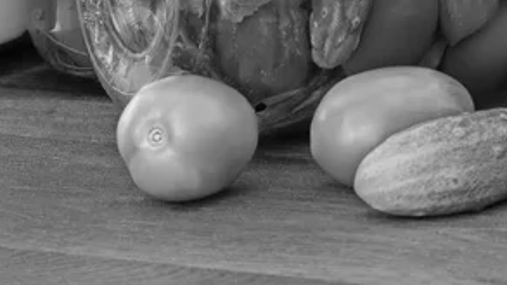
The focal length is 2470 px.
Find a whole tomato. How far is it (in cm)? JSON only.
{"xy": [378, 113], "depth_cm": 99.3}
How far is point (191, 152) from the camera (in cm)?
98.4
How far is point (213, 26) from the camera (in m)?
1.036
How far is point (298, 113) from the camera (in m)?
1.068
